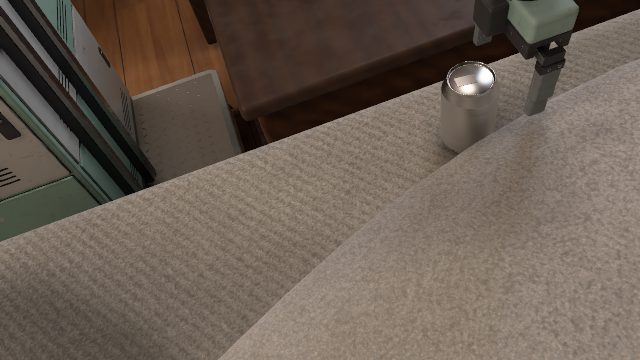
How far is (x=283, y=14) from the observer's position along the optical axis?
0.883 metres

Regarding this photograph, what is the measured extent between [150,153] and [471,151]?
3.360ft

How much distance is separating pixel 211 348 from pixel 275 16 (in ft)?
1.773

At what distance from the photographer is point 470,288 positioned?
1.588 feet

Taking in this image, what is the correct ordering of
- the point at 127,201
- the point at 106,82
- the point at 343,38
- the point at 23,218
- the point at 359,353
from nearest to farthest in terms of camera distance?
the point at 359,353
the point at 127,201
the point at 343,38
the point at 23,218
the point at 106,82

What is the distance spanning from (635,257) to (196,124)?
3.859ft

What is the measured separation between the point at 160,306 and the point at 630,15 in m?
0.764

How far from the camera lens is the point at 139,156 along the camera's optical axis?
1270mm

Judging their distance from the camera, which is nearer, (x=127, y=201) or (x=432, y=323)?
(x=432, y=323)

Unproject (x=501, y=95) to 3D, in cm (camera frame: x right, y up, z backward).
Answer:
(24.7, 11.5, -73.2)

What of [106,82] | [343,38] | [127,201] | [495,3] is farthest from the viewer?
[106,82]

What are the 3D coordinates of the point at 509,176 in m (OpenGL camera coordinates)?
(0.196, 0.004, -0.556)

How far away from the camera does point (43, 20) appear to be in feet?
3.120

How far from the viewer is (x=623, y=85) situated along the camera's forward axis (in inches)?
23.87

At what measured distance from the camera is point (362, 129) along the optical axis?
29.13 inches

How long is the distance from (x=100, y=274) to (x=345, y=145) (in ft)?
1.169

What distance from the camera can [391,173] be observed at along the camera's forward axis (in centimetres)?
69.0

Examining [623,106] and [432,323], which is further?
[623,106]

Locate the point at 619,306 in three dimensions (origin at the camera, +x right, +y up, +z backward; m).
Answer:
(0.247, -0.104, -0.443)

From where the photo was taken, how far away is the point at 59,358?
0.622 m

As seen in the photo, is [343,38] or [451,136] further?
[343,38]

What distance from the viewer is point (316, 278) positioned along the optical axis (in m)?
0.542

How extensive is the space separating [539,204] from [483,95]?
14.4 cm
